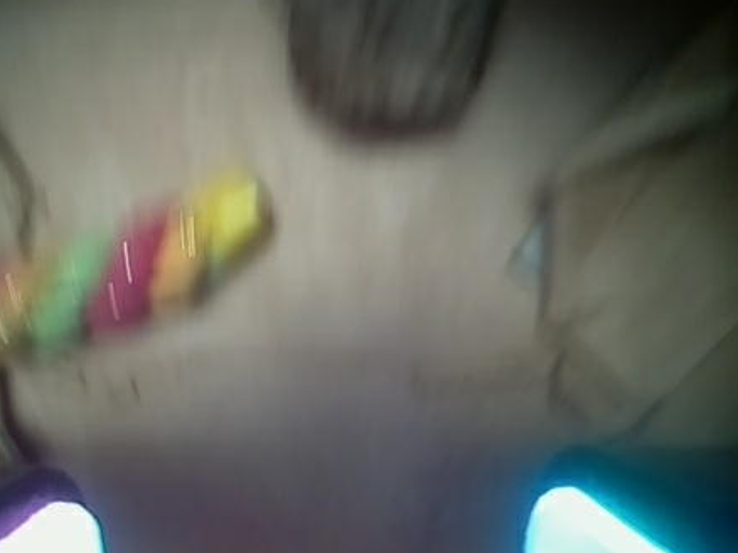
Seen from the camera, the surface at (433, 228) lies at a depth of eleven centimetres.
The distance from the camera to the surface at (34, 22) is ten centimetres.
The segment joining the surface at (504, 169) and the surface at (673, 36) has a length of four centimetres.
